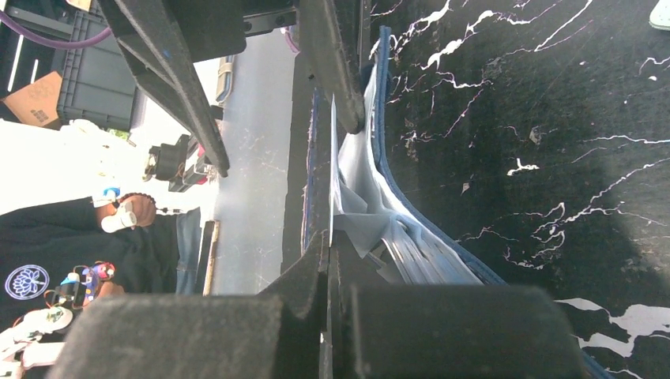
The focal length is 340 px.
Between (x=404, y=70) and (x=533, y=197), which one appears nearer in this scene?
(x=533, y=197)

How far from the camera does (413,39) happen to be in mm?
262

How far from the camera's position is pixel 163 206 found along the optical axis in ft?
3.524

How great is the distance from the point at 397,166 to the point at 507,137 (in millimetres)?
86

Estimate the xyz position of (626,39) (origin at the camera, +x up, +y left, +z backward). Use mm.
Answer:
(66, -125, -145)

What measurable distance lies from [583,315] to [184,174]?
3.198ft

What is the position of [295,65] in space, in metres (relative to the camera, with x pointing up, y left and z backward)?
(0.169, 0.054, -0.454)

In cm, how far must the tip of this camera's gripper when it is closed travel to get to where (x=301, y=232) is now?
22.5

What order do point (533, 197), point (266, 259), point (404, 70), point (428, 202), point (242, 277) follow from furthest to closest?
point (242, 277) → point (266, 259) → point (404, 70) → point (428, 202) → point (533, 197)

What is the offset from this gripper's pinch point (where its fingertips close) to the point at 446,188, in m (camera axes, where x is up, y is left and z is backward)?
(0.021, -0.077, -0.066)

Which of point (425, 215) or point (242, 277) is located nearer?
point (425, 215)

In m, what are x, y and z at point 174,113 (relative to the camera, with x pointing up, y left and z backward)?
(0.037, 0.075, -0.158)

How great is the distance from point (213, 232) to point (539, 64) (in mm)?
616

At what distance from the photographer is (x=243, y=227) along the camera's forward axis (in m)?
0.537

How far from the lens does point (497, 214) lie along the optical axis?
18.4cm

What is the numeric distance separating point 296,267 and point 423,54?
0.689 feet

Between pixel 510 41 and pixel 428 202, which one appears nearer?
pixel 510 41

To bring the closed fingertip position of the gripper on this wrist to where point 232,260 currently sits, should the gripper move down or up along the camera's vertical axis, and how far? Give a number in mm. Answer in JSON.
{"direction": "down", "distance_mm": 95}

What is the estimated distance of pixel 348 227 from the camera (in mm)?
121

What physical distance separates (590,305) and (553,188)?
0.174ft

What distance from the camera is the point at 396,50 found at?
0.912ft

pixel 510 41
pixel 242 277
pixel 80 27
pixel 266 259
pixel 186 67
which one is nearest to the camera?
pixel 186 67

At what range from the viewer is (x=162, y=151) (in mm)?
973

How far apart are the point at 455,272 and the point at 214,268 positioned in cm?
62.5

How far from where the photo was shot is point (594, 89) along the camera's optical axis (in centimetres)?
15.3

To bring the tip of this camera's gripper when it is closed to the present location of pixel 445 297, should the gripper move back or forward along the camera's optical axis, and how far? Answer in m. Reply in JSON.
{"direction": "back", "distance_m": 0.116}

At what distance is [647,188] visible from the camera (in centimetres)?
13.3
